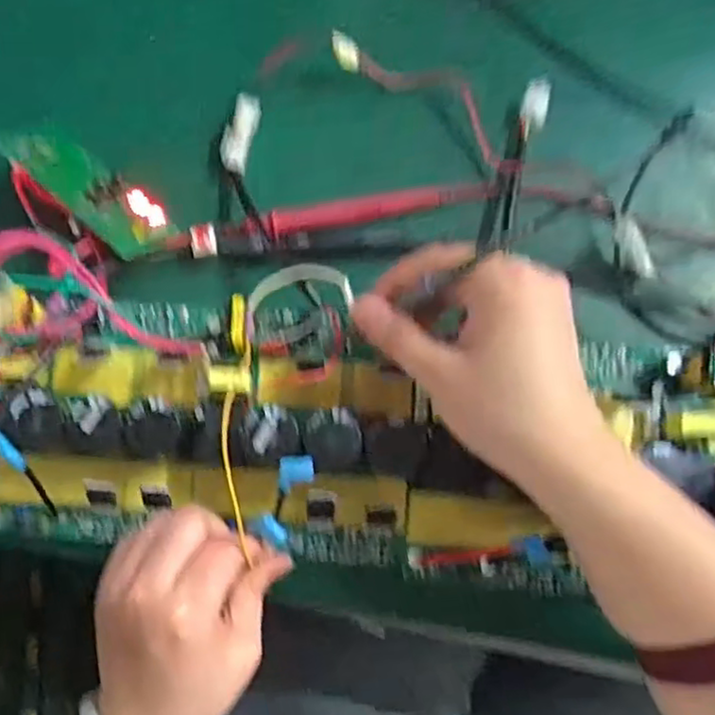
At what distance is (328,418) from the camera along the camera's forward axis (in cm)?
34.6

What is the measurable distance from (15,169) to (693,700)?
43.3 centimetres

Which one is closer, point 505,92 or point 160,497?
point 160,497

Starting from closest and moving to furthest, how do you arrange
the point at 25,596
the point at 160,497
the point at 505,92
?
the point at 160,497 → the point at 505,92 → the point at 25,596

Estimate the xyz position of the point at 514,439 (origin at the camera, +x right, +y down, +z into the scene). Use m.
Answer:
(0.061, 0.038, 0.307)

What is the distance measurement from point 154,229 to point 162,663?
237mm

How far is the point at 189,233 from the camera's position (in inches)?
15.79

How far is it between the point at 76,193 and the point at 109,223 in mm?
28

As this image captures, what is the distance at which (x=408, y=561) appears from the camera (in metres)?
0.384

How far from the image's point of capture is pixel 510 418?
12.06 inches

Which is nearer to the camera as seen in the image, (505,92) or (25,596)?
(505,92)

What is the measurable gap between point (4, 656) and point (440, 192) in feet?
1.667

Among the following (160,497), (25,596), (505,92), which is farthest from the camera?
(25,596)

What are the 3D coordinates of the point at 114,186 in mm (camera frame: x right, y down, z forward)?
(-143, -95, 389)

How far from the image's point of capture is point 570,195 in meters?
0.421

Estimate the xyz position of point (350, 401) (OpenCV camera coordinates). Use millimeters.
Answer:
(-9, 29, 403)

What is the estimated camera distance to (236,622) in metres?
0.322

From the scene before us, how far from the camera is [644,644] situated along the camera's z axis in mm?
316

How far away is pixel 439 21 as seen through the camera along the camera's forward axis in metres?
0.464

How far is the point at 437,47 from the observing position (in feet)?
1.516

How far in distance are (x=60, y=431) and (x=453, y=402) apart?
0.193 m

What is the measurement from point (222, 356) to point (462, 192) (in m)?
0.167
